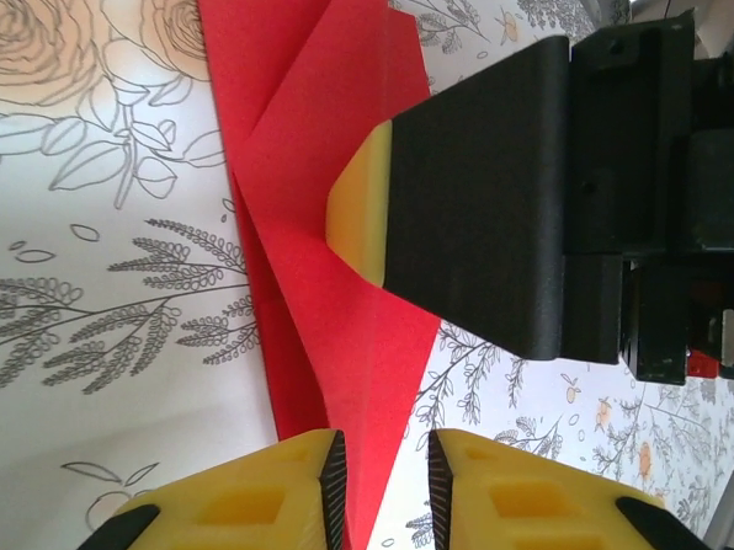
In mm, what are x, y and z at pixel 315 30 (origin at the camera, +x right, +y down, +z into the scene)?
(-15, -73, 143)

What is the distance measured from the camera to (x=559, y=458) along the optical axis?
0.22m

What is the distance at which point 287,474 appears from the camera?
0.07 metres

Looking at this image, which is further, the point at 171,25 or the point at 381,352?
the point at 381,352

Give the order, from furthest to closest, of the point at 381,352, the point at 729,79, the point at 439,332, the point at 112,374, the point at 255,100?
the point at 439,332 > the point at 381,352 > the point at 255,100 > the point at 112,374 > the point at 729,79

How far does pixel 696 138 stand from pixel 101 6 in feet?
0.41

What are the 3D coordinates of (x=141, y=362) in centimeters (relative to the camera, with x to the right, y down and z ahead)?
(-5.0, 1.9, 10.7)

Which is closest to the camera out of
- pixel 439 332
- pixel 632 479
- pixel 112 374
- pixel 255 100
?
pixel 112 374

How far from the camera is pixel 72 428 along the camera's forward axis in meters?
0.10

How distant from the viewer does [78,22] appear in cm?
10.6

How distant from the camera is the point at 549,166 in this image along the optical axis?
0.09 metres

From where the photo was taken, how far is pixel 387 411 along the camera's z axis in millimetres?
154

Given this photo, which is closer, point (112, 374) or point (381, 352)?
point (112, 374)

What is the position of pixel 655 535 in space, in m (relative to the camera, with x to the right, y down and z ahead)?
(0.033, 0.030, 0.054)

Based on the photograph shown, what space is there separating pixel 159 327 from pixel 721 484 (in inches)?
19.19

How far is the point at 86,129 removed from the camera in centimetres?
10.5

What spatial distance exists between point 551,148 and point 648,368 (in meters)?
0.05

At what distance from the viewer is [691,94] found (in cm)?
8.4

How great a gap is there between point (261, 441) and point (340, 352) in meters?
0.03

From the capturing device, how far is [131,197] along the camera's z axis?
0.359ft

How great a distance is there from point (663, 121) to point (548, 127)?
2.0 centimetres

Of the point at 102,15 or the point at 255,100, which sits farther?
the point at 255,100

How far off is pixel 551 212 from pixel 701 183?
2.3 cm
